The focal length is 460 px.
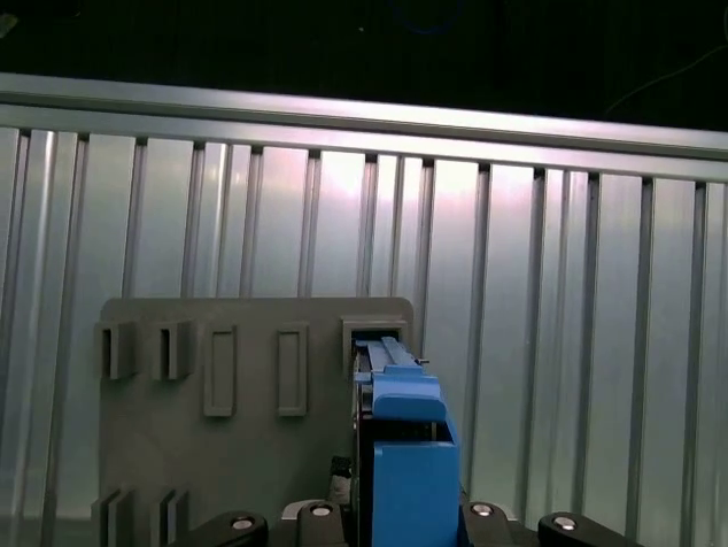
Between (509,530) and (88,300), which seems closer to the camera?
(509,530)

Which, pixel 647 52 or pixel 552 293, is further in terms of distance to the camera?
pixel 647 52

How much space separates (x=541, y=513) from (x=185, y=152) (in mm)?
350

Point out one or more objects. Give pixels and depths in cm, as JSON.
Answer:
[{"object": "blue caddy", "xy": [405, 469], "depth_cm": 10.6}]

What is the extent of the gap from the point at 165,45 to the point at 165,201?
99.4 centimetres

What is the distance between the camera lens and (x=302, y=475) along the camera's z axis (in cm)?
29.7

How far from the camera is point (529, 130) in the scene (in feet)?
1.042

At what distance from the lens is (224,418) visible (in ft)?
0.970

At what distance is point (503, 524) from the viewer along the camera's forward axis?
104 millimetres

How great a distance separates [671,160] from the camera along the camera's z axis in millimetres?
321

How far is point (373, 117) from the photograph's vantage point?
0.313 m

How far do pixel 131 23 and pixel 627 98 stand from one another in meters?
1.234

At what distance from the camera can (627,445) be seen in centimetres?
31.5

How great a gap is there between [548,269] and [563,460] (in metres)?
0.134

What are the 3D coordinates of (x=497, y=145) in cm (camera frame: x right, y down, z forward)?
(9.3, -8.9, 31.7)

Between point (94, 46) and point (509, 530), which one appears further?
point (94, 46)

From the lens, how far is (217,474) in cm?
29.5

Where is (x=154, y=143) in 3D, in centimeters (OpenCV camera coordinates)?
(-14.3, -8.9, 30.9)
